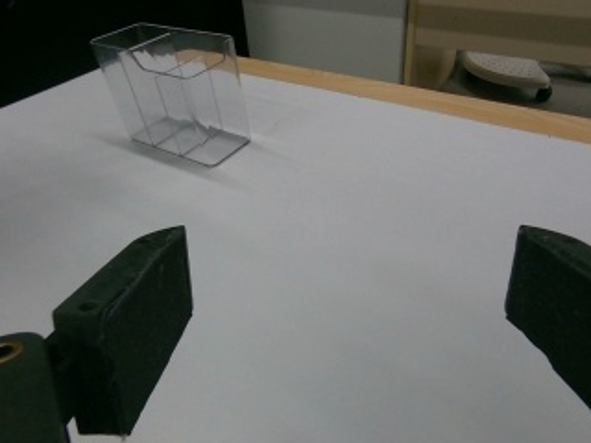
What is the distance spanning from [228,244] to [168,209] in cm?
7.2

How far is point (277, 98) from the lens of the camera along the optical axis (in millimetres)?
477

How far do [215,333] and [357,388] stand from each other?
8.8cm

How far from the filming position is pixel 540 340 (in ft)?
0.29

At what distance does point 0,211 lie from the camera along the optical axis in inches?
13.92

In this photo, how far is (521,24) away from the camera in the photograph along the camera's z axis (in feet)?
3.89

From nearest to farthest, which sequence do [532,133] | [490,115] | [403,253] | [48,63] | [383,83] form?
[403,253]
[532,133]
[490,115]
[383,83]
[48,63]

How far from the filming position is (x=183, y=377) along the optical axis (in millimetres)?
218

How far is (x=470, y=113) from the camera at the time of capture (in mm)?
446

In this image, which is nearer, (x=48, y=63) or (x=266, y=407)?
(x=266, y=407)

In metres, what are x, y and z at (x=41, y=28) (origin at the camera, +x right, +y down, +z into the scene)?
(-0.632, -0.482, 1.023)

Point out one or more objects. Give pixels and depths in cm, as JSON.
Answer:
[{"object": "holder", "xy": [172, 93], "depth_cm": 33.9}]

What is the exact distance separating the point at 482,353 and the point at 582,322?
5.87 inches

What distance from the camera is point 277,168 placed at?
0.36 m

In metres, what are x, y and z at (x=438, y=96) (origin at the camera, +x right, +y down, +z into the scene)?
(0.176, -0.153, 0.484)

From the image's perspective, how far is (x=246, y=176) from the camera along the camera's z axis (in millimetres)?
359

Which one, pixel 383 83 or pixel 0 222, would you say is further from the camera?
pixel 383 83

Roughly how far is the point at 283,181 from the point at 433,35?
1.27 m
